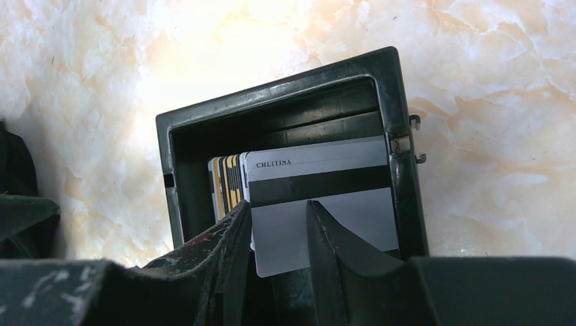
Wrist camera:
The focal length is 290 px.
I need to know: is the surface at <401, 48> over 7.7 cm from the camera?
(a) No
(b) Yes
(b) Yes
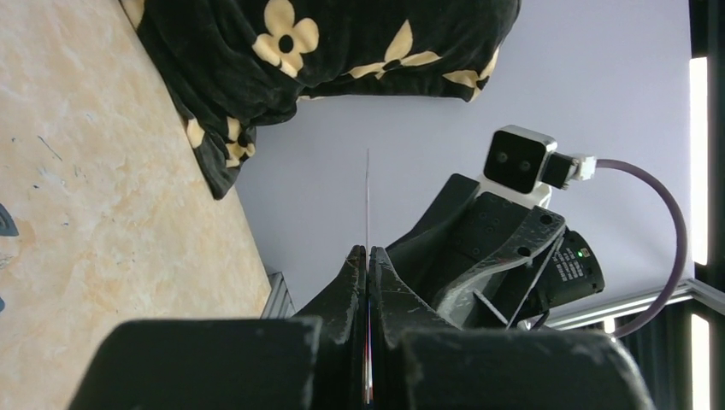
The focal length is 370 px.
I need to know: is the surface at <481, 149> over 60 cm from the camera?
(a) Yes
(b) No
(a) Yes
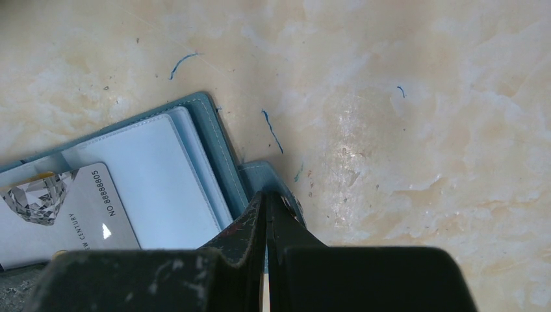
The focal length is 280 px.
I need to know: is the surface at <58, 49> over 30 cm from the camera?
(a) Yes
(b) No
(b) No
